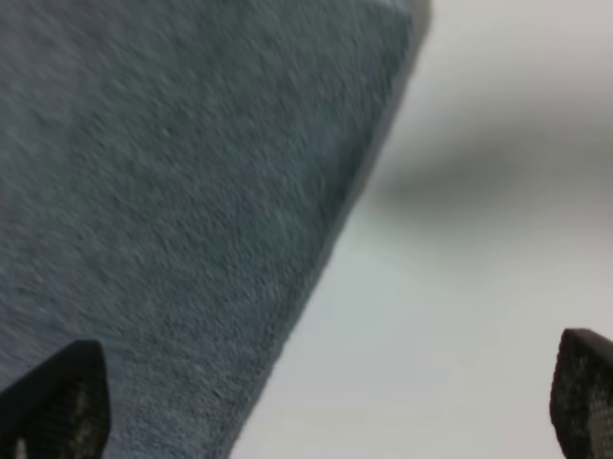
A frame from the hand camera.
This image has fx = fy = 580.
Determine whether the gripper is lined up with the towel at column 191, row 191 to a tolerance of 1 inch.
no
